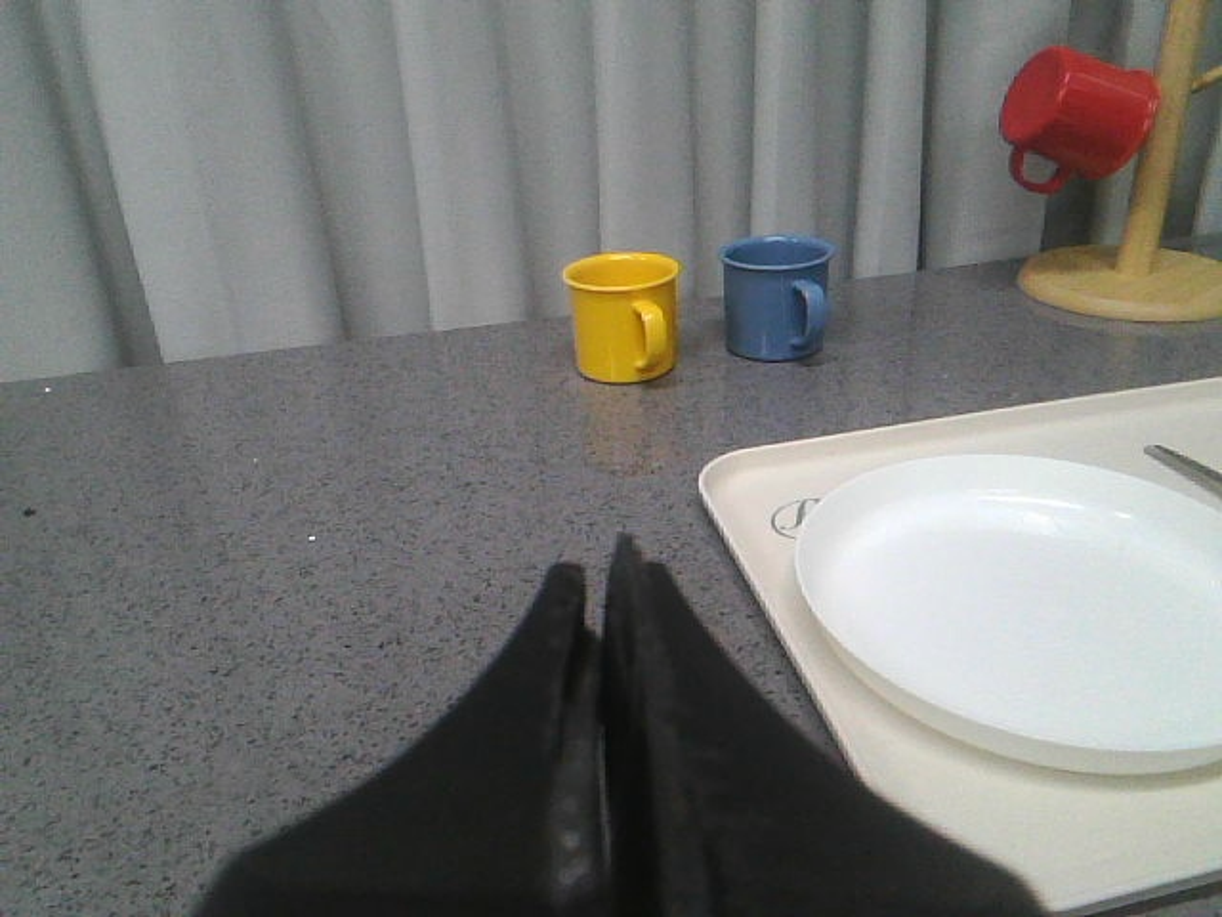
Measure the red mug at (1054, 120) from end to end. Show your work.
Physical size ~ 9.3 cm
Edges: (1002, 105), (1140, 146)
Size in pixels = sqrt((1140 - 1002)**2 + (146 - 105)**2) = 144 px
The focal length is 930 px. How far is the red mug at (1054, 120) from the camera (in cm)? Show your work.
Depth = focal length * physical size / size in pixels = 930 * 9.3 / 144 = 60.1 cm
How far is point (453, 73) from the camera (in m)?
0.661
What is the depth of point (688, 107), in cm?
71.2
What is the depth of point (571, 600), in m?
0.108
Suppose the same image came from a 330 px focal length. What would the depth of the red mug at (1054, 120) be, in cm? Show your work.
Depth = focal length * physical size / size in pixels = 330 * 9.3 / 144 = 21.3 cm
